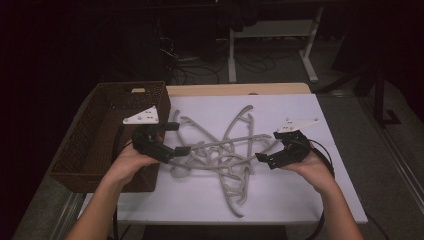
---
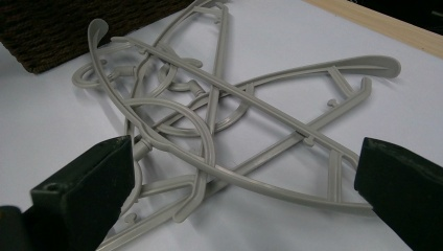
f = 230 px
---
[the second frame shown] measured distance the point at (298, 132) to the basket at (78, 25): 318 mm
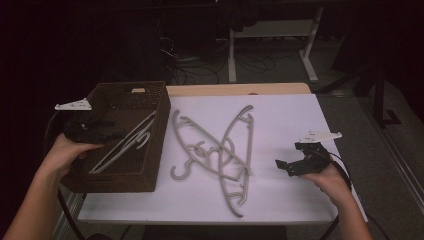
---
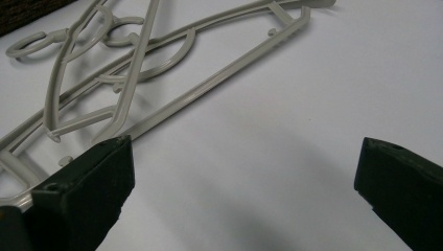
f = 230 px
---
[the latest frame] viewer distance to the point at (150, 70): 234 mm
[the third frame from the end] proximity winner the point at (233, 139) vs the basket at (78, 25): The point at (233, 139)
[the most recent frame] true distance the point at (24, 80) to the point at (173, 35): 174 mm
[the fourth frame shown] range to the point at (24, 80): 254 mm
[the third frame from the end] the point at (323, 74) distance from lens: 287 mm
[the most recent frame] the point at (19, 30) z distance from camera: 313 mm
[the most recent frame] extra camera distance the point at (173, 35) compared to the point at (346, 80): 55 mm
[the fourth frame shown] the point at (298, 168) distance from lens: 166 mm
